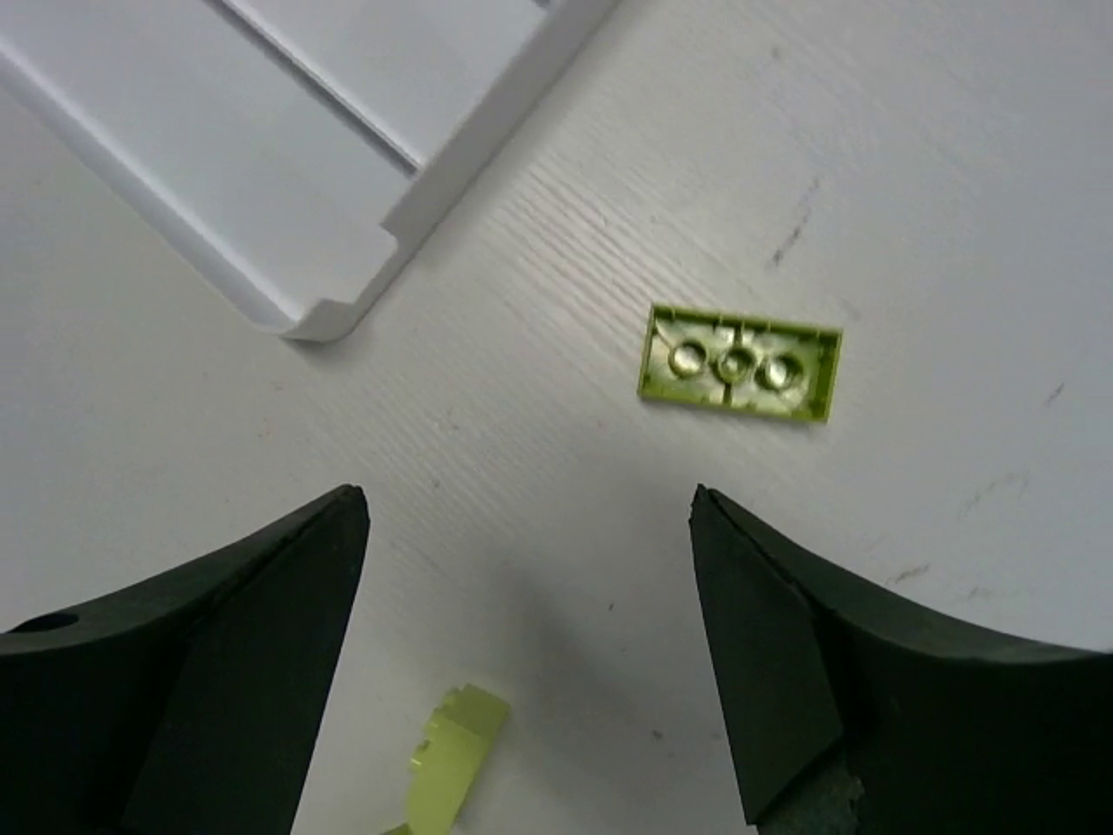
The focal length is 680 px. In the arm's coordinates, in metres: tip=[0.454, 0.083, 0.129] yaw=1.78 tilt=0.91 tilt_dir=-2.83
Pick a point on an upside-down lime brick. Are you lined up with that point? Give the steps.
Upside-down lime brick: at (741, 364)
Spot straight below the gripper: (578, 477)
Error right in the image ≈ 0.058 m
Error up in the image ≈ 0.040 m
Image right, in the arm's axes = (cos(yaw), sin(yaw)) = (cos(1.78), sin(1.78)) = (-0.208, 0.978)
Image up, in the arm's axes = (-sin(yaw), cos(yaw)) = (-0.978, -0.208)
Move = error right * image right + error up * image up = 0.058 * (-0.208, 0.978) + 0.040 * (-0.978, -0.208) = (-0.051, 0.048) m
Target = tip + move = (0.454, 0.083) + (-0.051, 0.048) = (0.403, 0.131) m
Length of the move = sqrt((-0.051)^2 + 0.048^2) = 0.070 m
Lined up (within 0.02 m)? 0.070 >= 0.02, so no
